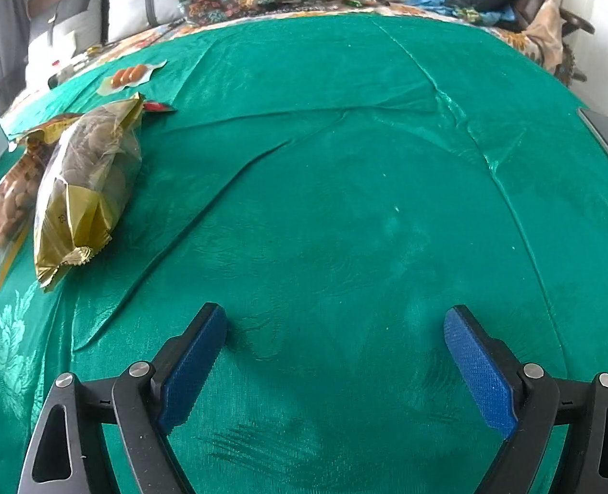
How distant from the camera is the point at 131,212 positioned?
0.536 ft

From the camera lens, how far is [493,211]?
14.2cm

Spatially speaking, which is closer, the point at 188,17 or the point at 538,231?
the point at 538,231

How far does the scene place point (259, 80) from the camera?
24.5cm

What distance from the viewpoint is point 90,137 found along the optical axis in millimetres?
121

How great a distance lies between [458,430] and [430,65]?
324mm

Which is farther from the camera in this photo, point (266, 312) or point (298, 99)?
point (298, 99)

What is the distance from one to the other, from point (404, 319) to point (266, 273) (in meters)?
0.064

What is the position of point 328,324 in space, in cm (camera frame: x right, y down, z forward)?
(0.9, 3.2, 11.9)

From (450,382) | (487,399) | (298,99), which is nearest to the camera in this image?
(487,399)

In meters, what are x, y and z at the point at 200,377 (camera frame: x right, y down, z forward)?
(-0.035, 0.044, 0.088)

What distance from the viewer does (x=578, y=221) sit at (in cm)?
13.1

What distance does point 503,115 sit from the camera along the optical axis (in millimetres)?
196

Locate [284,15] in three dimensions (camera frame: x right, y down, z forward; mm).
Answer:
(-75, -668, 672)

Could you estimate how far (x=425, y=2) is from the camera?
758mm

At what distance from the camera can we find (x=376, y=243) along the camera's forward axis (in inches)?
5.41

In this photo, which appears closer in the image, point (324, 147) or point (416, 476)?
point (416, 476)

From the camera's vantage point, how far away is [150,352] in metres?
0.116

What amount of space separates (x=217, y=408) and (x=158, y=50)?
528 millimetres

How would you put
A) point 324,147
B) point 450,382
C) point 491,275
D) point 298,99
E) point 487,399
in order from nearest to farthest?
1. point 487,399
2. point 450,382
3. point 491,275
4. point 324,147
5. point 298,99

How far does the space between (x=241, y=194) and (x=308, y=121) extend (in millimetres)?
79

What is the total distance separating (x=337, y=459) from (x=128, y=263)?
138 millimetres

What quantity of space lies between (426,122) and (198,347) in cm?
20.2
